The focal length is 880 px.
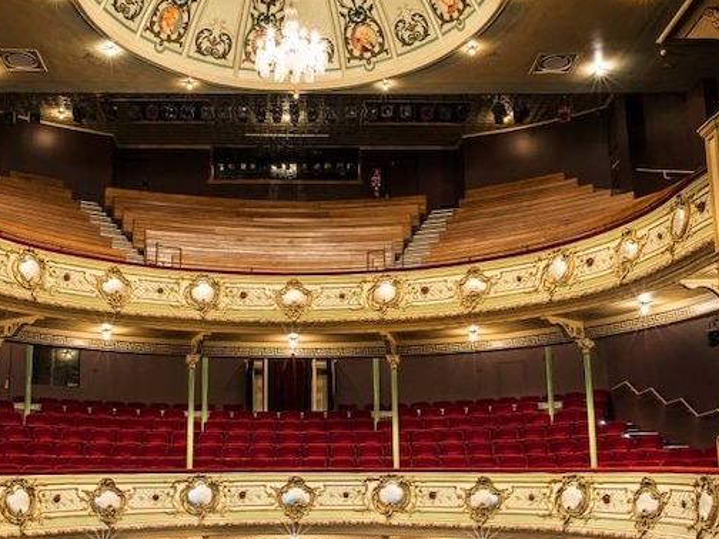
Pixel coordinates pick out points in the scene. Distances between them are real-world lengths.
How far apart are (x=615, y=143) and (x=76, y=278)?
9.68m

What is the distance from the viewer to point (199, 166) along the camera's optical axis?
18265mm

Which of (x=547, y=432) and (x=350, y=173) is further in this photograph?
(x=350, y=173)

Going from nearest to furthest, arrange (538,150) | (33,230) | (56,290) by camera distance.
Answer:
(56,290), (33,230), (538,150)

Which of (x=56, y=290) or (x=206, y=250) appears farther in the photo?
(x=206, y=250)

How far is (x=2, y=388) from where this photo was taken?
46.6 feet

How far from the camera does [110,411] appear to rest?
13.8 m

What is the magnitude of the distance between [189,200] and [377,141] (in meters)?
4.04

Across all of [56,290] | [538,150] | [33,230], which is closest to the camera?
[56,290]

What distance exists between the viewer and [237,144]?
59.1 feet

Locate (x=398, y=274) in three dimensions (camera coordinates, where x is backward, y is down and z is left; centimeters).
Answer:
(-1311, 8, -57)

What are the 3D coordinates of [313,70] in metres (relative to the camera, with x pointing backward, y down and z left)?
(-11.62, -2.62, 0.62)

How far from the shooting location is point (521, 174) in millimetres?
17736

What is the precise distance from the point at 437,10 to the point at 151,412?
302 inches

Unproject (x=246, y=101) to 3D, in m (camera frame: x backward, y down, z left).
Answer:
(-15.49, -2.96, 2.01)

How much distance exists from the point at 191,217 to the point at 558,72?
7.37 m

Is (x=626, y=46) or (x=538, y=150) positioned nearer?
(x=626, y=46)

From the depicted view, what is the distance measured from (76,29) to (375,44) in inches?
183

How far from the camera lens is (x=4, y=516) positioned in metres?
10.1

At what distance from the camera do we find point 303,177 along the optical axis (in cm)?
1819

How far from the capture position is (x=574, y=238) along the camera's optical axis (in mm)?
11834

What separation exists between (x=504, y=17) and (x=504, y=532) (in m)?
6.66

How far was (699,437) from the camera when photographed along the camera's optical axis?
1245cm
